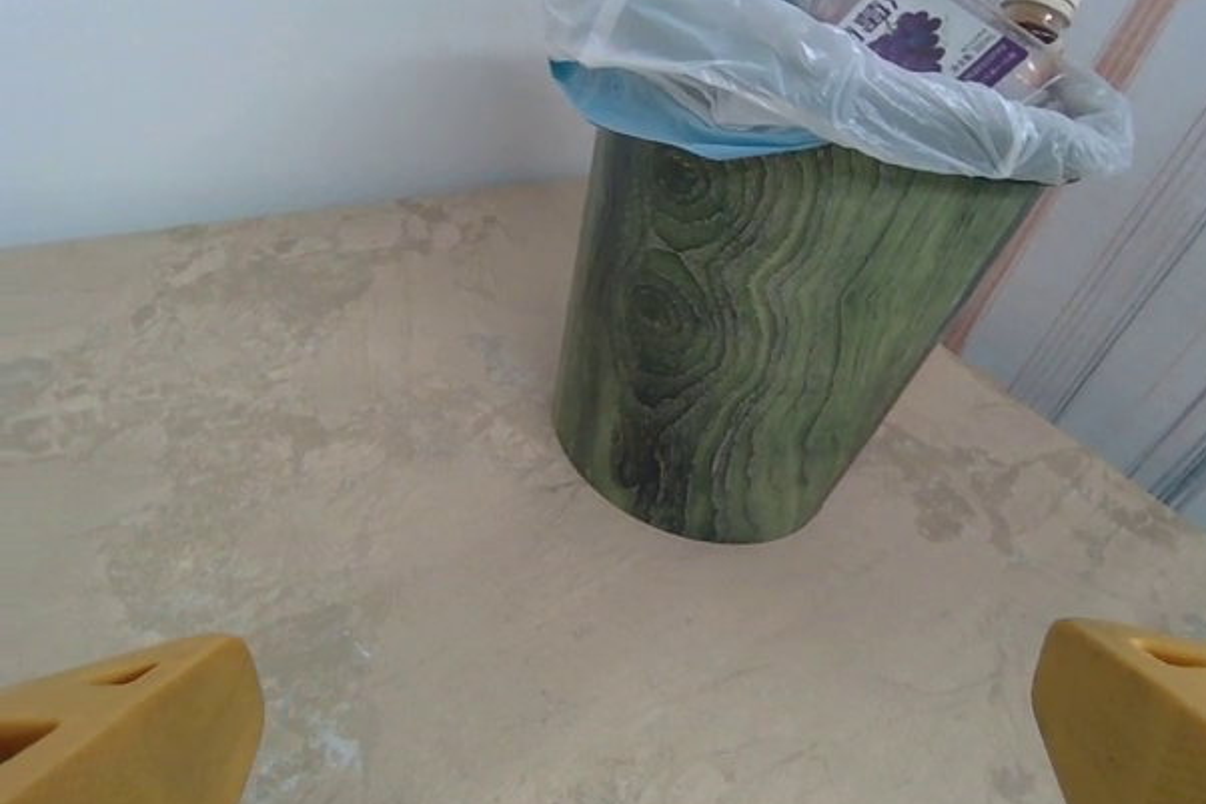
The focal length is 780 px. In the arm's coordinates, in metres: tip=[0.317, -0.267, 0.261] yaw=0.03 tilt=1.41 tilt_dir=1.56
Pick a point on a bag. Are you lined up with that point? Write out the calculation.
Bag: at (724, 71)
Where the gripper would land, going straight down: below the picture
Error right in the picture ≈ 0.024 m
Error up in the picture ≈ 0.222 m
Picture right, in the arm's axes = (cos(yaw), sin(yaw)) = (cos(0.03), sin(0.03)) = (1.000, 0.030)
Picture up, in the arm's axes = (-sin(yaw), cos(yaw)) = (-0.030, 1.000)
Move = error right × picture right + error up × picture up = 0.024 × (1.000, 0.030) + 0.222 × (-0.030, 1.000) = (0.017, 0.223) m
Target = tip + move = (0.317, -0.267) + (0.017, 0.223) = (0.334, -0.044) m
Distance to move = √(0.017² + 0.223²) = 0.224 m
Lined up (within 0.02 m)? 0.224 ≥ 0.02, so no
